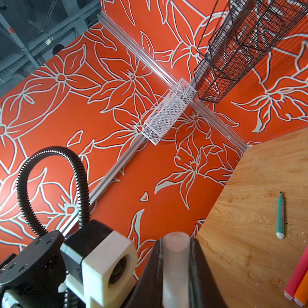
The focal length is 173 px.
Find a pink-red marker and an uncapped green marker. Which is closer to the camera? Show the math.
Pink-red marker: pixel (302, 266), depth ≈ 29.2 cm
Uncapped green marker: pixel (280, 216), depth ≈ 40.0 cm
Depths: 29.2 < 40.0
Closer to the camera: pink-red marker
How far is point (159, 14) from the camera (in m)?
0.632
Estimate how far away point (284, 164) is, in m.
0.528
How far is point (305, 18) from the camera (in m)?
0.398
